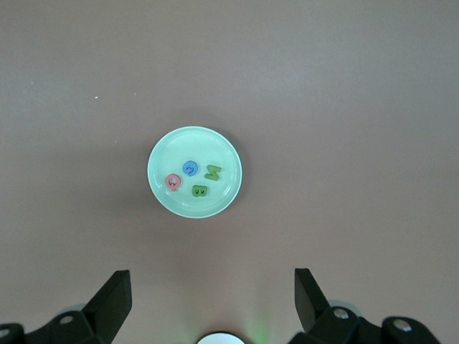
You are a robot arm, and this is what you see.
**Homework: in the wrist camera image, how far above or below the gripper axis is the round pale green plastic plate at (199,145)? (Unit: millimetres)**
Looking through the wrist camera, the vertical separation between the gripper's forward line and the round pale green plastic plate at (199,145) is 69 mm up.

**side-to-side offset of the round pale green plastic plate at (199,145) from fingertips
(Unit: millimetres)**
Taken left-right from the claw, the round pale green plastic plate at (199,145) is located 51 mm left.

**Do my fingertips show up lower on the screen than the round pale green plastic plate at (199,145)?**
Yes.

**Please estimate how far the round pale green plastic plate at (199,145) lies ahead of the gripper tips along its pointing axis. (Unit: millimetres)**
The forward distance from the fingertips along the gripper's axis to the round pale green plastic plate at (199,145) is 437 mm.

